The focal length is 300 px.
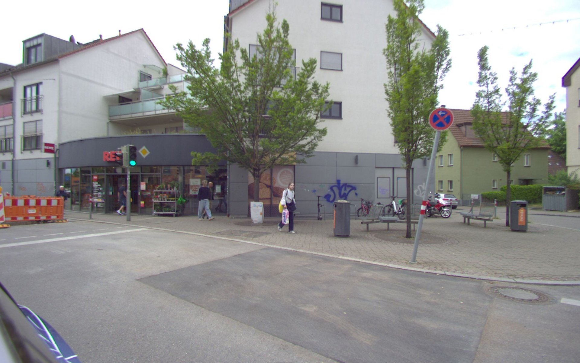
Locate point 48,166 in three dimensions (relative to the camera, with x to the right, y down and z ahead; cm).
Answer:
(-1727, -99, 2200)

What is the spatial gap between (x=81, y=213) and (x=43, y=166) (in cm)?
660

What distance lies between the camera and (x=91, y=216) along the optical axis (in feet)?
56.4

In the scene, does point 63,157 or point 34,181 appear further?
point 34,181

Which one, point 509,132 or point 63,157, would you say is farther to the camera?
point 63,157

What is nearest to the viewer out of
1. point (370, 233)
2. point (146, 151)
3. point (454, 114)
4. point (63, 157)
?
point (454, 114)

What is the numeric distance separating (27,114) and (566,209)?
135 feet

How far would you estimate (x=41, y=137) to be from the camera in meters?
22.5

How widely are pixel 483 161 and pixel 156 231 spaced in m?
33.9

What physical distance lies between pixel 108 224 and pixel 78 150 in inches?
376

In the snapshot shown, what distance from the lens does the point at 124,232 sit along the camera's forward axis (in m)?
10.3

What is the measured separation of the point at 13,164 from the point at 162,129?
38.6ft

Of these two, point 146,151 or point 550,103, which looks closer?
point 550,103

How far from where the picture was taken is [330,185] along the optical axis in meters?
17.3

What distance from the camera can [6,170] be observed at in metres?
24.4

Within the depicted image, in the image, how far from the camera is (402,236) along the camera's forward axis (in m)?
9.27

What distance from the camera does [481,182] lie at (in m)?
32.1

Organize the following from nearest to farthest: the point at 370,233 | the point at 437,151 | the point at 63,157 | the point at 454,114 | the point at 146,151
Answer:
the point at 454,114 < the point at 437,151 < the point at 370,233 < the point at 146,151 < the point at 63,157

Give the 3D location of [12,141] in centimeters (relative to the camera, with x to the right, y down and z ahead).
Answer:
(-2169, -300, 2397)

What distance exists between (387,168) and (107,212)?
17.2 metres

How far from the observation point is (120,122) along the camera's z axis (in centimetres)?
2485

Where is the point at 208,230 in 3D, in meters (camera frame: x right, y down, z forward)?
(-2.67, 1.69, 10.41)

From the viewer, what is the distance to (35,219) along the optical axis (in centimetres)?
1263
